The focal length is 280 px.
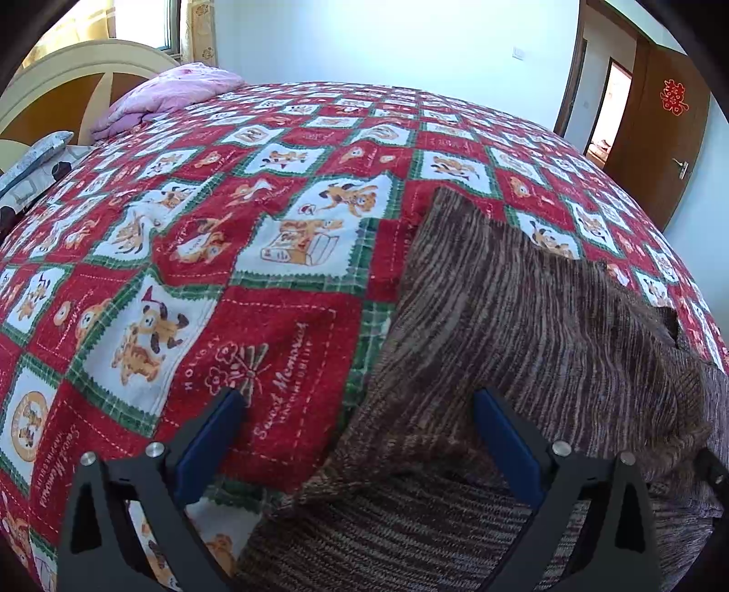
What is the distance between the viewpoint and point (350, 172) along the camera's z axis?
0.243 meters

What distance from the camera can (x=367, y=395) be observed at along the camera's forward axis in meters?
0.096

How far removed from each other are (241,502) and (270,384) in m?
0.052

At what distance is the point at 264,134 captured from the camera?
339 mm

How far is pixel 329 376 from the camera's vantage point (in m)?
0.113

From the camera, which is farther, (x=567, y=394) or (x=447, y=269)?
(x=447, y=269)

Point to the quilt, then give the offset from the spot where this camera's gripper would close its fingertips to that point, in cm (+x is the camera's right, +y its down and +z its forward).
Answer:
(191,255), offset (-11.6, -7.4, 3.9)

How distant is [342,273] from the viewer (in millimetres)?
154

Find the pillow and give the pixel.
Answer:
[168, 95]

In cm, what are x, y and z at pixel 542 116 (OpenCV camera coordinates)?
(140.6, -147.0, 136.7)

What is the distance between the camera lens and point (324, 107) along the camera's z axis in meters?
0.466

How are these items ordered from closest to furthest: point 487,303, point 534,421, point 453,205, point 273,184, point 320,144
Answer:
point 534,421, point 487,303, point 453,205, point 273,184, point 320,144

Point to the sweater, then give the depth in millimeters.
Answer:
(537,328), 122 millimeters

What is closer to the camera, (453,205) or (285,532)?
(285,532)

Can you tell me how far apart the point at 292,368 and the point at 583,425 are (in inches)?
5.54

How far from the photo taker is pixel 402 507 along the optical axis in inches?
3.04

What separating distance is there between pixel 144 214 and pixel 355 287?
224 millimetres

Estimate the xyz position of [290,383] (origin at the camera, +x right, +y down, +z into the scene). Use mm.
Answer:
(-28, 30, 112)

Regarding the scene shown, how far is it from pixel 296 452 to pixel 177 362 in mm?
76

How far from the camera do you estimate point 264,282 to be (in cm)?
15.3
